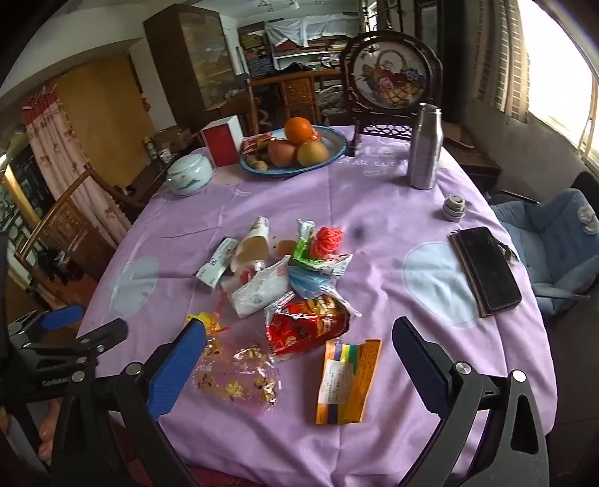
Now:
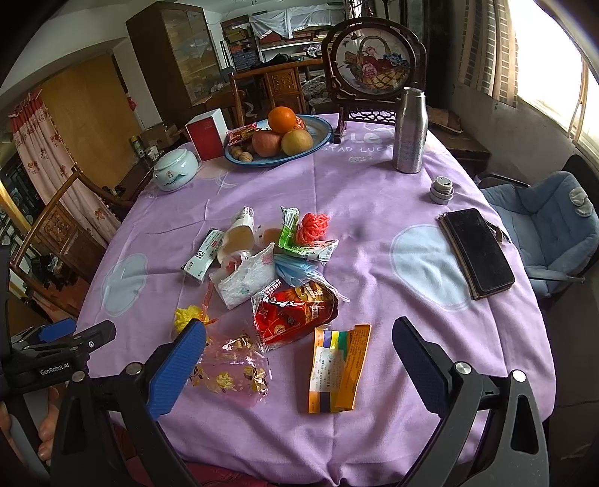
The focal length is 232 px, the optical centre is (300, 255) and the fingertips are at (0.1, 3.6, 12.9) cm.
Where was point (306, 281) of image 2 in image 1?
[319, 294]
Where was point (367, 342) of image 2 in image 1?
[377, 356]
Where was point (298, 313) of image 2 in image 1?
[310, 326]
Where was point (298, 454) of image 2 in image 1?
[304, 464]
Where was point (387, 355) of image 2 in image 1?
[395, 370]
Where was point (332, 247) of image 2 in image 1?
[346, 262]
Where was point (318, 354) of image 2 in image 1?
[328, 367]
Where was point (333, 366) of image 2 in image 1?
[342, 379]
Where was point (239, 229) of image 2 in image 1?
[254, 239]
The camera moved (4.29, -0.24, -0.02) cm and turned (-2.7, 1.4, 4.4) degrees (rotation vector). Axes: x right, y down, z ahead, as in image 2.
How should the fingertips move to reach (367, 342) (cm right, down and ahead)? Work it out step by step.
In image 1: (377, 356)
Lens distortion: too large to triangulate
Estimated depth ≈ 23.7 cm
Right of the camera ≈ 7.4 cm
Down from the camera ≈ 9.7 cm
Offset = (right, down, depth) - fingertips = (7.4, 9.7, 23.7) - (0.1, 3.6, 12.9) = (7.3, 6.1, 10.8) cm
Between the fingers? no
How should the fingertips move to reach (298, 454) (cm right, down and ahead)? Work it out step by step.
In image 1: (304, 464)
Lens distortion: too large to triangulate
Estimated depth ≈ 17.8 cm
Right of the camera ≈ -0.2 cm
Down from the camera ≈ 21.1 cm
Offset = (right, down, depth) - fingertips = (-0.2, 21.1, 17.8) - (0.1, 3.6, 12.9) = (-0.3, 17.5, 4.9) cm
Between the fingers? no
